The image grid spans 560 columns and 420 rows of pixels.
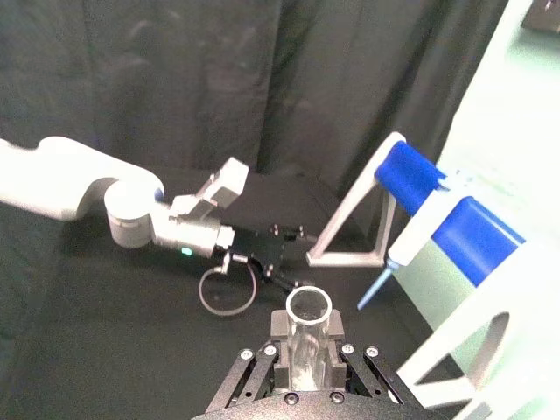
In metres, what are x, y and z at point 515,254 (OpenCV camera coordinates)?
(0.233, 0.043, 0.336)

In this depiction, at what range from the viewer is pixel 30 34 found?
2.148 feet

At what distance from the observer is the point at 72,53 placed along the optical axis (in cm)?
68.3

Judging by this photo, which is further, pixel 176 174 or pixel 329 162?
pixel 329 162

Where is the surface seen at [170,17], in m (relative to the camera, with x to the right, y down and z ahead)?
(-0.216, -0.384, 0.678)

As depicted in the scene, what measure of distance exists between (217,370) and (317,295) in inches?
13.29

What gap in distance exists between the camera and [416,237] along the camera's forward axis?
428mm

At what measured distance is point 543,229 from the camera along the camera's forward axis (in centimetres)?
68.3

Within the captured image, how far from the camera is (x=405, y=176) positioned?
0.50 meters

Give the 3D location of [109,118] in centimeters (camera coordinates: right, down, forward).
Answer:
(-38.0, -20.7, 76.7)

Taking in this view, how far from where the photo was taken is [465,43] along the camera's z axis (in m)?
0.79

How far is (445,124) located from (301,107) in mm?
374

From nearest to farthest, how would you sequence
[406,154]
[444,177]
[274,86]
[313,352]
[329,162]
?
[313,352], [444,177], [406,154], [274,86], [329,162]

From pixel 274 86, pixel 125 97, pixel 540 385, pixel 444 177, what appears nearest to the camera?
pixel 540 385

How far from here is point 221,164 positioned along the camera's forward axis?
0.89 meters

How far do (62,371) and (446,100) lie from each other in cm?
92.9

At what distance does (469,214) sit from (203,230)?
0.33m

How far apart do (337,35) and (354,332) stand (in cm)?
63.1

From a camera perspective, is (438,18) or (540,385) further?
(438,18)

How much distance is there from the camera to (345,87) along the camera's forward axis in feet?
2.76

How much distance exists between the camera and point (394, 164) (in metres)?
0.53

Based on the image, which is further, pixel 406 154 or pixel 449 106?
pixel 449 106

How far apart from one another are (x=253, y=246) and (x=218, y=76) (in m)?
0.45
